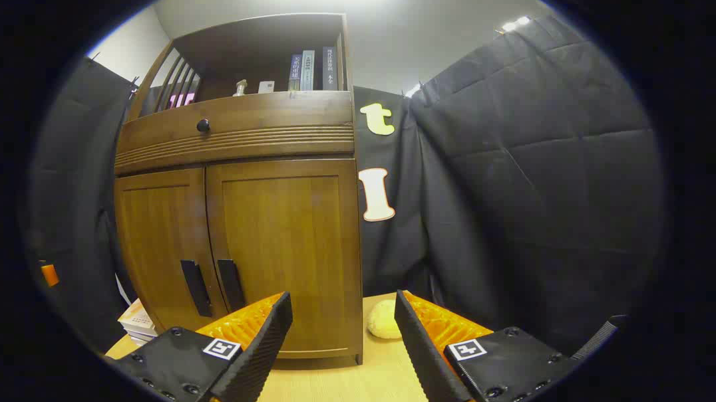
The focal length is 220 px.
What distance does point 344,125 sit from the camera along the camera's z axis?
1.149 feet

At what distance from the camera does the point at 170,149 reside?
27.4cm

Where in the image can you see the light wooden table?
(330, 393)

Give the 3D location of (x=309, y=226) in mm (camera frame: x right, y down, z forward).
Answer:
(-80, 48, 339)

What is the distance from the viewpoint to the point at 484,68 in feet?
1.960

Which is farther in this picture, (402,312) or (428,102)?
(428,102)

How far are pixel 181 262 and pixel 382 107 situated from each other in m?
1.315

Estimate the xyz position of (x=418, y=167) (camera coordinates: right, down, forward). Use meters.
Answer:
(0.345, -0.217, 1.151)

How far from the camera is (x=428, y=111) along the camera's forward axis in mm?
1033

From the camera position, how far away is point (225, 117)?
30.3 centimetres

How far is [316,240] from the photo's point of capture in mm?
344

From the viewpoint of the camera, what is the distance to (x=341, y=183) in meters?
0.344

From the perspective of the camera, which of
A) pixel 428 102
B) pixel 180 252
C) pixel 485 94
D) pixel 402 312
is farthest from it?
pixel 428 102

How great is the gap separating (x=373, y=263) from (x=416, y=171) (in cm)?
62.7

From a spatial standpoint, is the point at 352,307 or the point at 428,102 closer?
the point at 352,307

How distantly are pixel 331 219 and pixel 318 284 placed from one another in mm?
141

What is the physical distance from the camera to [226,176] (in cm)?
30.2

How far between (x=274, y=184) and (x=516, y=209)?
75.5cm
